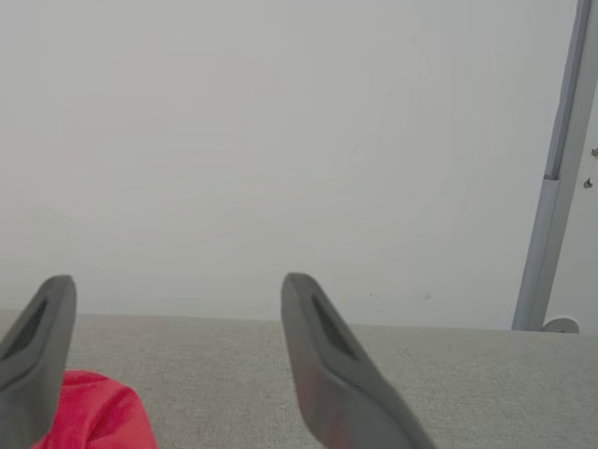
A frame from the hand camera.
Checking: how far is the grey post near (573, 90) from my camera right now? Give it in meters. I'd say 0.646 m.
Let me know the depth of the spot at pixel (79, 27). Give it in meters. The camera is 0.507 m from the spot at pixel (79, 27).
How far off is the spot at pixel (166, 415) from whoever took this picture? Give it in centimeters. I'd estimate 34.6 cm.
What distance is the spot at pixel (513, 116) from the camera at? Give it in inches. Approximately 23.4 in.
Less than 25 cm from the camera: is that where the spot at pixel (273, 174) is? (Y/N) N
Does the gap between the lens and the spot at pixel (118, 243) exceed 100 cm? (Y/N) N
